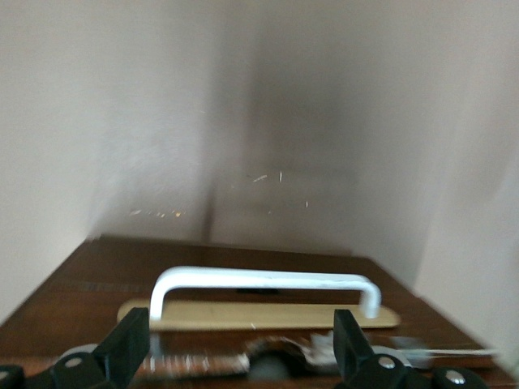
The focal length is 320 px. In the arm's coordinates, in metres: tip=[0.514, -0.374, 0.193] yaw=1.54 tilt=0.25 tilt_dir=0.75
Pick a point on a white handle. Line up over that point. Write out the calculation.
White handle: at (263, 285)
Going straight down, the gripper lands at: (233, 269)
Error right in the picture ~ 0.020 m
Error up in the picture ~ -0.013 m
Picture right, in the arm's axes = (cos(yaw), sin(yaw)) = (cos(1.54), sin(1.54)) = (0.031, 1.000)
Picture up, in the arm's axes = (-sin(yaw), cos(yaw)) = (-1.000, 0.031)
Move = error right * picture right + error up * picture up = 0.020 * (0.031, 1.000) + (-0.013) * (-1.000, 0.031) = (0.014, 0.020) m
Goal = tip + move = (0.514, -0.374) + (0.014, 0.020) = (0.528, -0.354) m
Length of the move = sqrt(0.014**2 + 0.020**2) = 0.024 m
Lined up before moving (within 0.02 m)? 0.024 >= 0.02, so no
